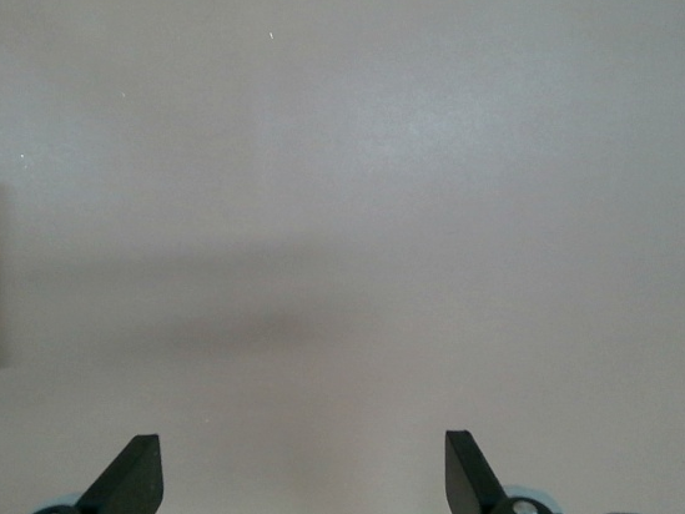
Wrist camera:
What is the depth value of point (518, 265)?
62.7 cm

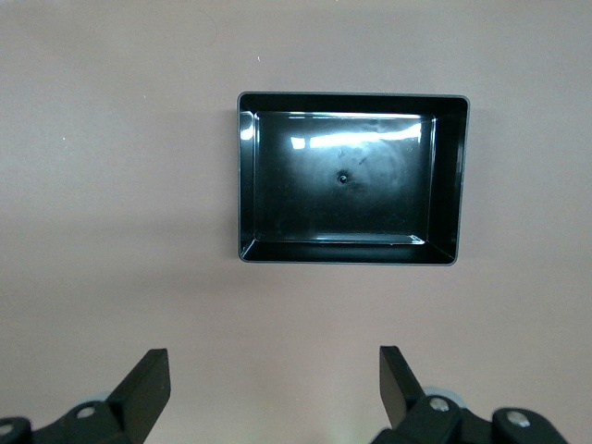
What is the depth value of point (433, 103)?
52.2 cm

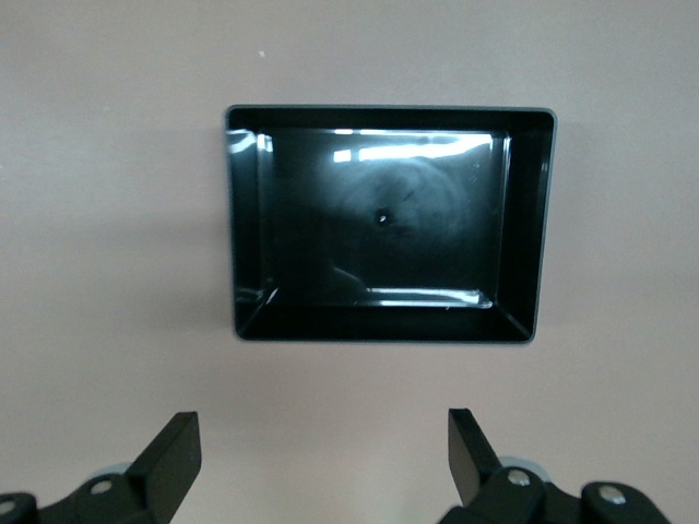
What is the depth value of point (616, 429)?
57.9 cm

